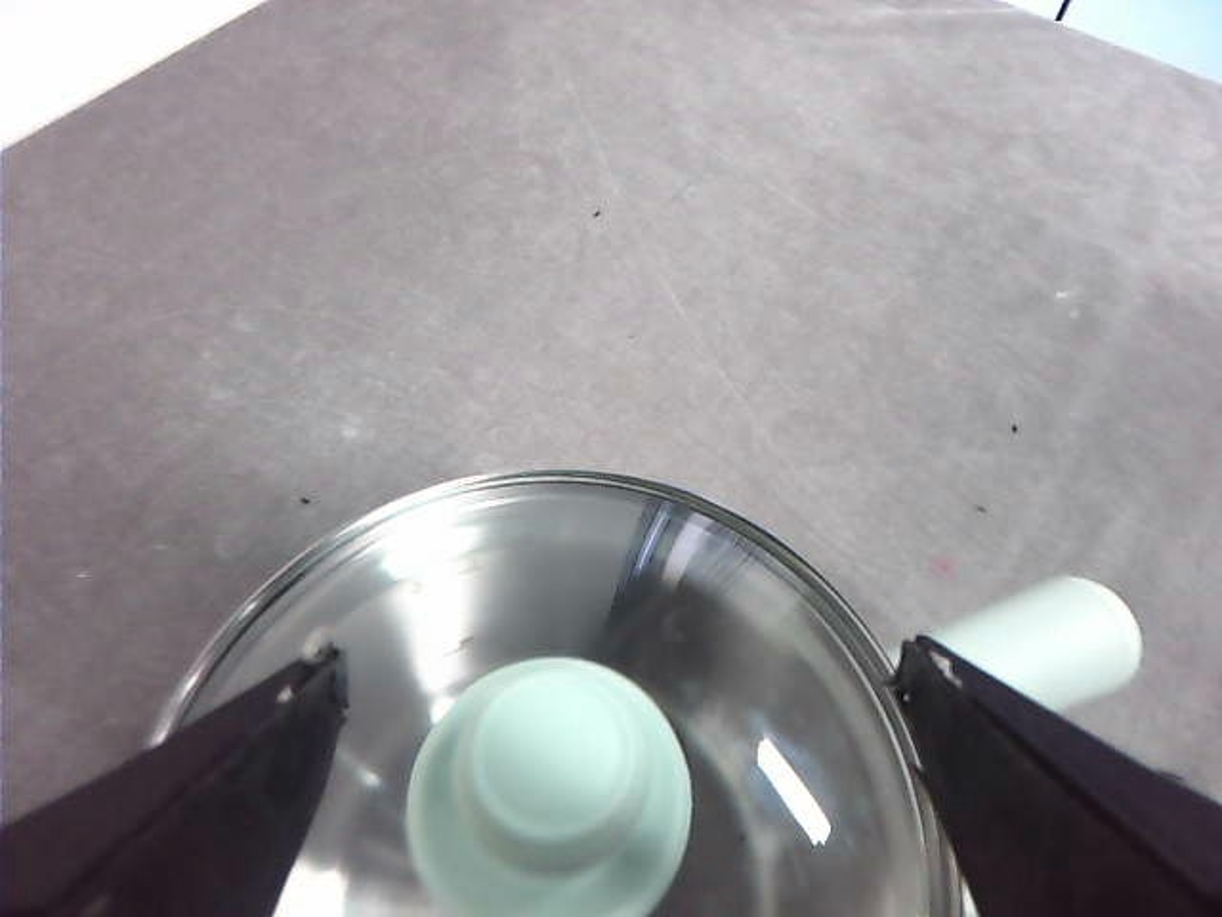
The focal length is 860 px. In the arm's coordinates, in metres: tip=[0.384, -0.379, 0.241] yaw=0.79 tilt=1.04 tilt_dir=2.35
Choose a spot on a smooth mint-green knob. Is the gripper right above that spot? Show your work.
Smooth mint-green knob: pixel (548, 793)
Spot straight below the gripper: (631, 730)
Error right in the picture ≈ -0.013 m
Error up in the picture ≈ -0.010 m
Picture right, in the arm's axes = (cos(yaw), sin(yaw)) = (cos(0.79), sin(0.79)) = (0.704, 0.710)
Picture up, in the arm's axes = (-sin(yaw), cos(yaw)) = (-0.710, 0.704)
Move = error right × picture right + error up × picture up = -0.013 × (0.704, 0.710) + (-0.010) × (-0.710, 0.704) = (-0.002, -0.016) m
Goal = tip + move = (0.384, -0.379) + (-0.002, -0.016) = (0.382, -0.395) m
Distance to move = √((-0.002)² + (-0.016)²) = 0.016 m
Lined up (within 0.02 m)? 0.016 < 0.02, so yes
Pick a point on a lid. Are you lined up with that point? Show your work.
Lid: pixel (482, 574)
Spot straight below the gripper: (631, 730)
Error right in the picture ≈ -0.034 m
Error up in the picture ≈ 0.051 m
Picture right, in the arm's axes = (cos(yaw), sin(yaw)) = (cos(0.79), sin(0.79)) = (0.704, 0.710)
Picture up, in the arm's axes = (-sin(yaw), cos(yaw)) = (-0.710, 0.704)
Move = error right × picture right + error up × picture up = -0.034 × (0.704, 0.710) + 0.051 × (-0.710, 0.704) = (-0.060, 0.012) m
Goal = tip + move = (0.384, -0.379) + (-0.060, 0.012) = (0.324, -0.367) m
Distance to move = √((-0.060)² + 0.012²) = 0.061 m
Lined up (within 0.02 m)? 0.061 ≥ 0.02, so no
